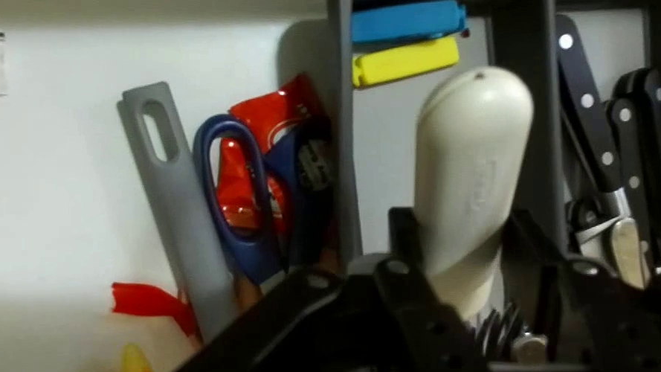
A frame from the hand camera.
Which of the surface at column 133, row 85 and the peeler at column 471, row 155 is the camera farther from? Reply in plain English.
Of the surface at column 133, row 85 and the peeler at column 471, row 155, the one with the larger depth is the surface at column 133, row 85.
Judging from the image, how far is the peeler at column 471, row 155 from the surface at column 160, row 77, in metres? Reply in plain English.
The straight-line distance between the peeler at column 471, row 155 and the surface at column 160, row 77 is 0.167 m.
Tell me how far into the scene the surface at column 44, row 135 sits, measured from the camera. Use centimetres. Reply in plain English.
The estimated depth of the surface at column 44, row 135 from the camera is 24.6 cm.
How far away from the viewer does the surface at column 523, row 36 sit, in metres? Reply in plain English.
The camera is separated from the surface at column 523, row 36 by 0.269 m.
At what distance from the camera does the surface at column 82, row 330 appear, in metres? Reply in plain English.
The surface at column 82, row 330 has a depth from the camera of 0.255 m.
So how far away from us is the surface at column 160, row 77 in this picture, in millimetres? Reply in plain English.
From the viewpoint of this photo, the surface at column 160, row 77 is 254 mm away.
